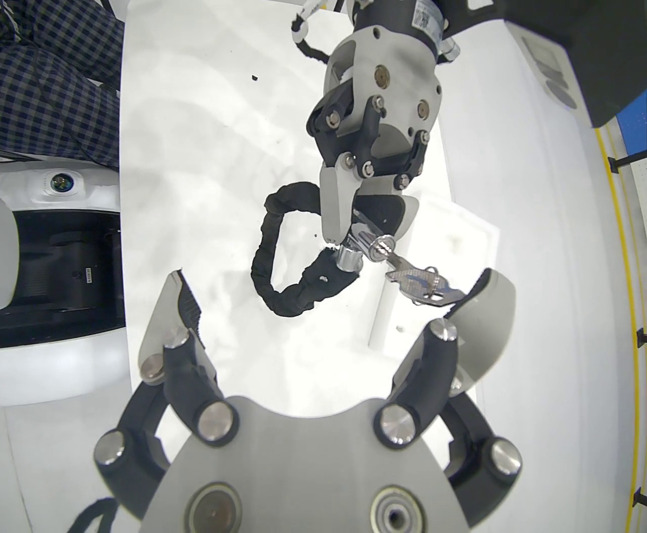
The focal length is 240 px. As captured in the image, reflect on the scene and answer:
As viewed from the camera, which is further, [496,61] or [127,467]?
[496,61]

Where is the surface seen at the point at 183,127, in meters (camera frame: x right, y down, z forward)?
(-0.210, -0.208, 0.375)

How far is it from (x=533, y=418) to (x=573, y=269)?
104.5cm

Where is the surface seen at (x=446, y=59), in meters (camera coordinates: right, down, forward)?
(0.107, -0.162, 0.184)

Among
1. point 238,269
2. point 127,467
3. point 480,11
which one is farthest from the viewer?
point 238,269

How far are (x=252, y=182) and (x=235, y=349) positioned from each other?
26.8 cm

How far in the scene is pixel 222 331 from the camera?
36.9 centimetres

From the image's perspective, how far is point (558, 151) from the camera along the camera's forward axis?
165.0 centimetres

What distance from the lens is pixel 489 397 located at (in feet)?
4.002

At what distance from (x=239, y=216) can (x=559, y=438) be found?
2276mm

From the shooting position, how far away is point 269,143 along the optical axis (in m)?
0.410

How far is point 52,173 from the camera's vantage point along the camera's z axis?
510 millimetres

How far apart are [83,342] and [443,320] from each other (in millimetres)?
733

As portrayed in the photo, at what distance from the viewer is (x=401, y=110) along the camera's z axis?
0.143m

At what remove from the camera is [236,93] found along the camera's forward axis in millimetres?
402

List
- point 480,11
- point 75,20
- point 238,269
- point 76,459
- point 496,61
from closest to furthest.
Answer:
1. point 480,11
2. point 238,269
3. point 75,20
4. point 76,459
5. point 496,61

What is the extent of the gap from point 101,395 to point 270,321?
902 millimetres

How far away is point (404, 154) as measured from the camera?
15.8 centimetres

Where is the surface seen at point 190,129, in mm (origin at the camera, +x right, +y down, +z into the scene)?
(-199, -205, 378)

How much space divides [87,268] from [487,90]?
2.269 metres

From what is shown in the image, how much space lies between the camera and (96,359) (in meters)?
0.530

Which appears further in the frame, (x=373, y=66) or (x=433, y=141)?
(x=433, y=141)

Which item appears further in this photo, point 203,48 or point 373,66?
point 203,48
